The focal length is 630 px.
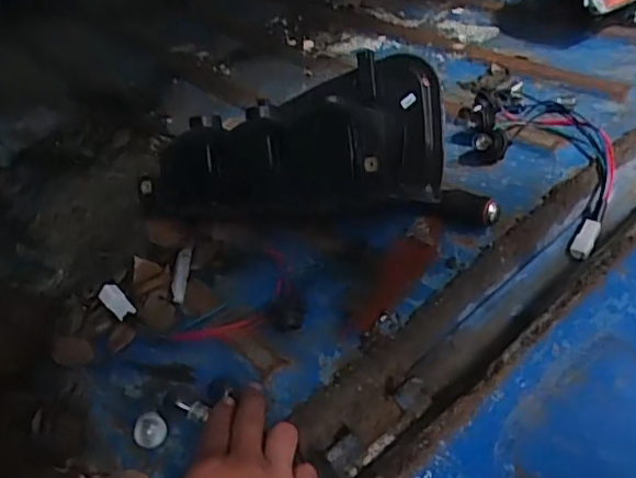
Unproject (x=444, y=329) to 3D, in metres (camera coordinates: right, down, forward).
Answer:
(0.110, 0.079, 0.546)

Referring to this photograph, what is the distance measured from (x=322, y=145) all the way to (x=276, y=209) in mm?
80

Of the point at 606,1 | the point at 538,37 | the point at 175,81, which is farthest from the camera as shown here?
the point at 175,81

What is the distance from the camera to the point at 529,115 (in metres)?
0.70

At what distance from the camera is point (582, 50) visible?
796 mm

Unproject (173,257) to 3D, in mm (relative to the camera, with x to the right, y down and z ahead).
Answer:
(-146, 18, 634)

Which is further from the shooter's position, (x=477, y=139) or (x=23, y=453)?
(x=477, y=139)

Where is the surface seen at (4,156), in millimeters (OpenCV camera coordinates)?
(-434, -115, 870)

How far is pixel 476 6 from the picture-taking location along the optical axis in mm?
982

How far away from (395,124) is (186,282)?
0.866 ft

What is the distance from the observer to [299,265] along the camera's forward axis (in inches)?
24.07

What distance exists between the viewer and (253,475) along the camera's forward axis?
0.38 meters

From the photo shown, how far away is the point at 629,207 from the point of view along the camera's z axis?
64.8 cm

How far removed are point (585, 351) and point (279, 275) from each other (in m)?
0.28

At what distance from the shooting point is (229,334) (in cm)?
54.8

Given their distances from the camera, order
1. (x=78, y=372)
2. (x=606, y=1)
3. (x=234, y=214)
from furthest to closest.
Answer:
1. (x=606, y=1)
2. (x=234, y=214)
3. (x=78, y=372)

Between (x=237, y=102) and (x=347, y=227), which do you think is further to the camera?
(x=237, y=102)

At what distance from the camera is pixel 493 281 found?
57.2cm

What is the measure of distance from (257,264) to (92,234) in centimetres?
19.8

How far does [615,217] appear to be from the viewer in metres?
0.63

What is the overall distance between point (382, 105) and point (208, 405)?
34.9 cm

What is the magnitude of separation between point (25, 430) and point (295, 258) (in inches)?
10.85

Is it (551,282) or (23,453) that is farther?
(551,282)
